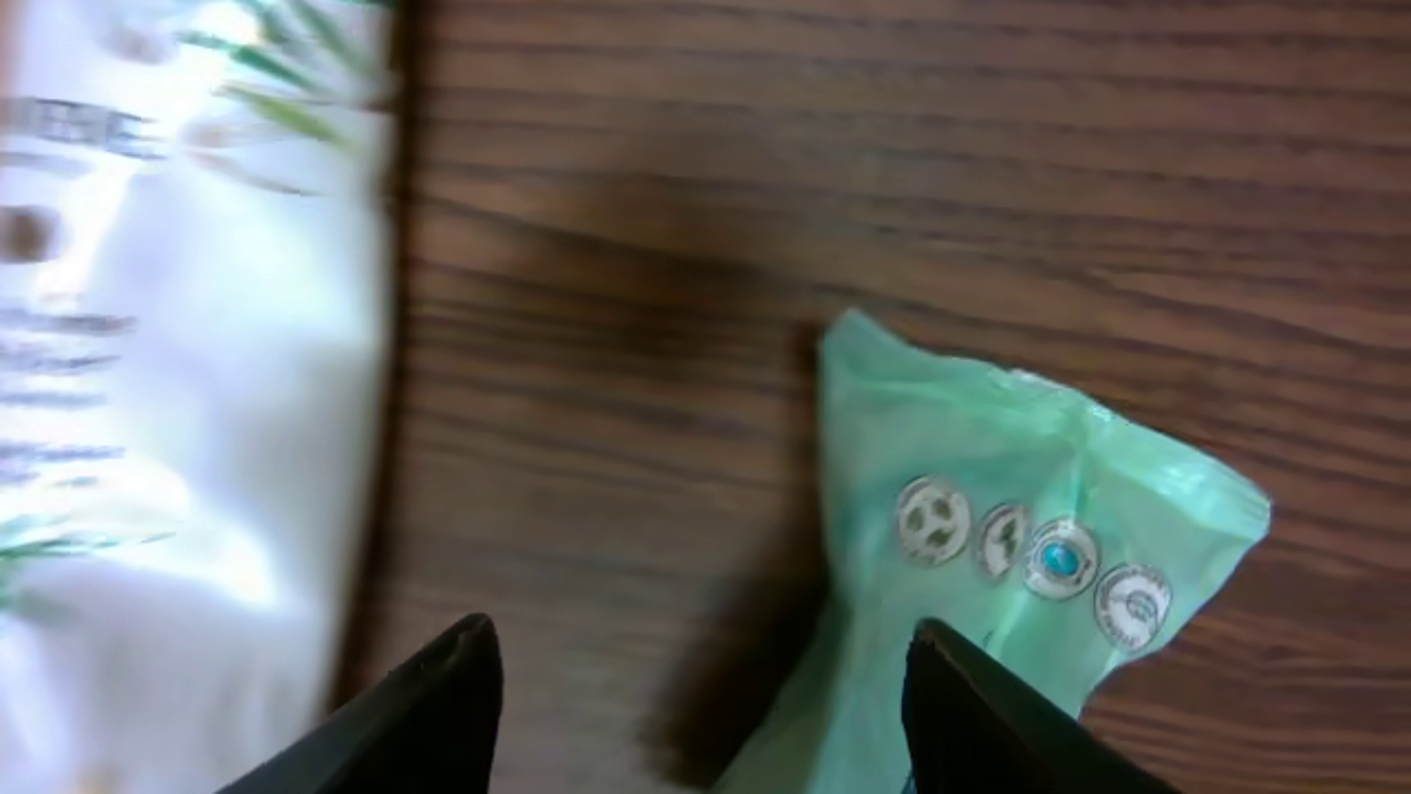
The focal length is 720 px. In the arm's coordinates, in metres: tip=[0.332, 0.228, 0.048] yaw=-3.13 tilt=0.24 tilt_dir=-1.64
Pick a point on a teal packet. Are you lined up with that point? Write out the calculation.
Teal packet: at (1037, 526)
Spot straight below the gripper: (694, 513)
Error right in the picture ≈ 0.064 m
Error up in the picture ≈ 0.003 m
Picture right, in the arm's axes = (cos(yaw), sin(yaw)) = (cos(-3.13), sin(-3.13)) = (-1.000, -0.012)
Picture up, in the arm's axes = (-sin(yaw), cos(yaw)) = (0.012, -1.000)
Move = error right · picture right + error up · picture up = 0.064 · (-1.000, -0.012) + 0.003 · (0.012, -1.000) = (-0.064, -0.004) m
New position = tip + move = (0.332, 0.228) + (-0.064, -0.004) = (0.268, 0.224) m
Length of the move = √((-0.064)² + (-0.004)²) = 0.064 m
Lined up (within 0.02 m)? 0.064 ≥ 0.02, so no
